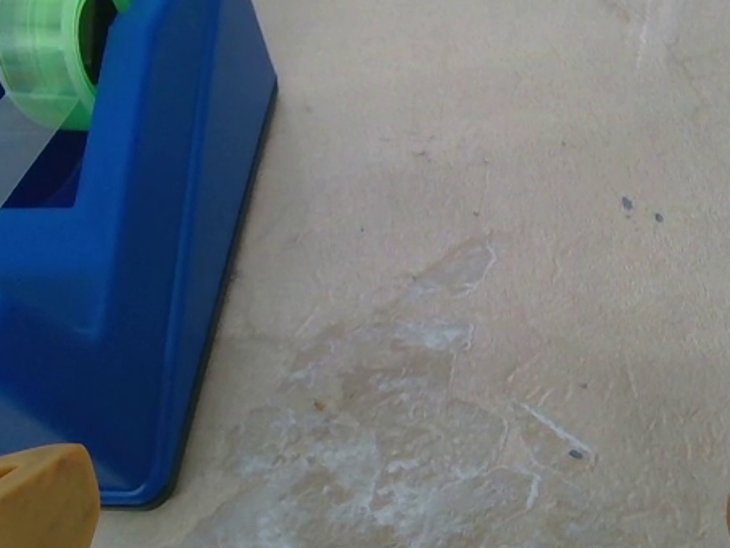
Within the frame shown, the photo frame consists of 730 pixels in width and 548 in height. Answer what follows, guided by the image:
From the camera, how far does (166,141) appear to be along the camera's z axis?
15.3 centimetres

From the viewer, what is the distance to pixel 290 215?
20.0cm

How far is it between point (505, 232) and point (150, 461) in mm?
112

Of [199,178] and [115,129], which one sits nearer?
[115,129]

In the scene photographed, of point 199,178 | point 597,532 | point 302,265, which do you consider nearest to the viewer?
point 597,532

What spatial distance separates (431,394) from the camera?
161 millimetres

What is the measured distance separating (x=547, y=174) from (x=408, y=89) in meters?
0.063

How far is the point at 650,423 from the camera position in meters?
0.149

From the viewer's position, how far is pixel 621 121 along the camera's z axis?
207mm

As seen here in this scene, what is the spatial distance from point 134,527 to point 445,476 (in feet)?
0.239

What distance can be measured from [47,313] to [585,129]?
0.166 metres

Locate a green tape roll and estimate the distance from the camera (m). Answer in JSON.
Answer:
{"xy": [58, 36], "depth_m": 0.140}

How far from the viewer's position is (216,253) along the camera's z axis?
0.177 meters

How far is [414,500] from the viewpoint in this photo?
0.147m

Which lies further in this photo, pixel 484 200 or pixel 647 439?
pixel 484 200

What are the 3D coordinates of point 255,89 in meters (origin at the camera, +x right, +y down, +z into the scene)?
(-0.036, -0.060, 0.208)

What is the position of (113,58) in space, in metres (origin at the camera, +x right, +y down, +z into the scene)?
(-0.057, -0.049, 0.147)

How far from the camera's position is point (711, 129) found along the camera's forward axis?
200 mm
